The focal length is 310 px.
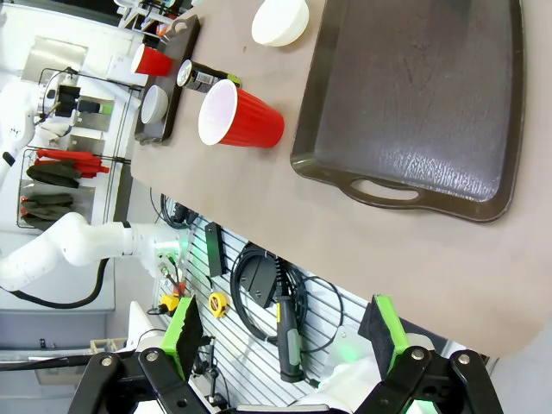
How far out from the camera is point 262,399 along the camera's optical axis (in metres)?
0.679

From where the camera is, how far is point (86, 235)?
780 mm

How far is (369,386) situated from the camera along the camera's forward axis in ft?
1.328

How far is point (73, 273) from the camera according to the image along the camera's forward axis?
3809 millimetres

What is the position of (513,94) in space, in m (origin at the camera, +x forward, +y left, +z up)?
(0.235, -0.233, 0.120)

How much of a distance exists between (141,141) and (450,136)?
903 millimetres

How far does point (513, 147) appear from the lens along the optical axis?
0.758 feet

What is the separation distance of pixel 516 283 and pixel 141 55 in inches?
37.06

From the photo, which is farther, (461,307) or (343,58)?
(343,58)

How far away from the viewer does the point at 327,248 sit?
1.334 ft

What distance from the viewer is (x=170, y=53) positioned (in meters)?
0.871

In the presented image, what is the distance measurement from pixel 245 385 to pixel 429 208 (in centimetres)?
68.2

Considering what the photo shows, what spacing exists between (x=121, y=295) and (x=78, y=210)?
4.639ft

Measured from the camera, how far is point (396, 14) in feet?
1.098

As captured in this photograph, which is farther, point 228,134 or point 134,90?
point 134,90

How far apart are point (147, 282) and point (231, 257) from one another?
3028 mm

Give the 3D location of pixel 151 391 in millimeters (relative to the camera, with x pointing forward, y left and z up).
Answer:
(92, 45, -62)

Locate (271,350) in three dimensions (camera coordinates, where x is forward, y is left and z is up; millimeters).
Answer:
(675, 21, -315)

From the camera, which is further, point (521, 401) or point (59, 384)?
point (59, 384)

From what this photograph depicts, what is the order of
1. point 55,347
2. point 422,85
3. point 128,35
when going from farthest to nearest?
point 55,347
point 128,35
point 422,85

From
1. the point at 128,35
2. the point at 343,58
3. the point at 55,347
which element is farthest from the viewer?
the point at 55,347

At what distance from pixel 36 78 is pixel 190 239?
3.460 m

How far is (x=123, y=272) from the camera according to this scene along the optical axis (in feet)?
13.315
